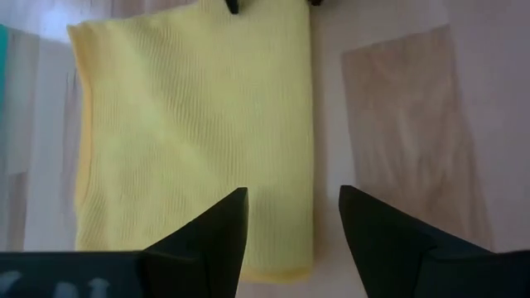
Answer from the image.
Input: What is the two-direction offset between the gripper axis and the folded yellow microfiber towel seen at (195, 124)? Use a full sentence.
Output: The end effector points straight at the folded yellow microfiber towel seen at (195, 124) after shifting 4.9 cm to the left and 2.0 cm up.
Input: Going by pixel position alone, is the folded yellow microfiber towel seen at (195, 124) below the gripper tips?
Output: No.
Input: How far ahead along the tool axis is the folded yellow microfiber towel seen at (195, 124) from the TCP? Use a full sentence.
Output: The approach-axis offset between the TCP and the folded yellow microfiber towel seen at (195, 124) is 4.2 cm.
